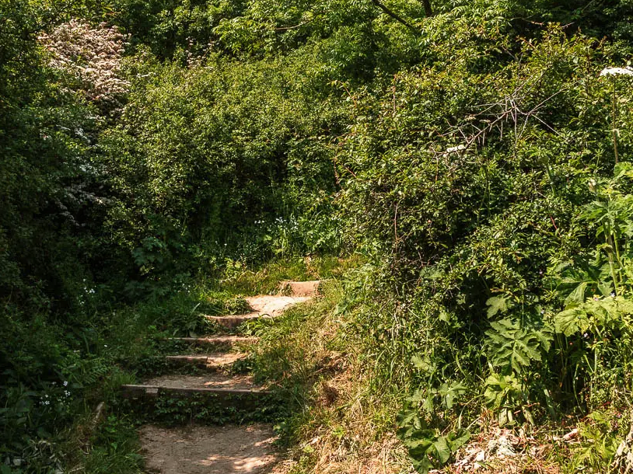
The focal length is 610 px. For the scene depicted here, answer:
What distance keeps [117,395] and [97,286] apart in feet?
8.26

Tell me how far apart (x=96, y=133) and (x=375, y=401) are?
639 centimetres

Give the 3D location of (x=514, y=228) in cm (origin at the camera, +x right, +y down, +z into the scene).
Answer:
(123, -6, 375)

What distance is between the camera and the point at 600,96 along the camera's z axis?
4299mm

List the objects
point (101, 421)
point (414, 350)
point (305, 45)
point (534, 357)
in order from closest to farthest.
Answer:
point (534, 357) < point (414, 350) < point (101, 421) < point (305, 45)

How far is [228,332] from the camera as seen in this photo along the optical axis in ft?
22.5

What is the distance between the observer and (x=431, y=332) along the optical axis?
13.3 ft

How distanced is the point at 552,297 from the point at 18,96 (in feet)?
16.1

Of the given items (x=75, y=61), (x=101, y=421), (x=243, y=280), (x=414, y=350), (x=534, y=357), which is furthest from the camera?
(x=75, y=61)

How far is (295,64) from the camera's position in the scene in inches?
467

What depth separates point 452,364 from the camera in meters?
4.04

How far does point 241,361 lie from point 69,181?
359 cm

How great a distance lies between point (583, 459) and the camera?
3096 millimetres

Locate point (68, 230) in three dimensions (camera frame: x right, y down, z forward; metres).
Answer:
(-2.93, -0.07, 7.38)

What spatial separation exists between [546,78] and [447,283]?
1.81 meters

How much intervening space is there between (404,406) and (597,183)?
1918 mm

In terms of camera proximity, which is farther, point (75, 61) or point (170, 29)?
point (170, 29)

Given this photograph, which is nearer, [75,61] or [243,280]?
[243,280]

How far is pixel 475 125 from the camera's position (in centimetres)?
457

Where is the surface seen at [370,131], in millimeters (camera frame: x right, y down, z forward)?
(435, -843, 4914)

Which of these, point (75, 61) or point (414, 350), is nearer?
point (414, 350)

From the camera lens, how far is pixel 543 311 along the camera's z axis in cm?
356

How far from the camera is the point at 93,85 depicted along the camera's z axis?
9688 millimetres
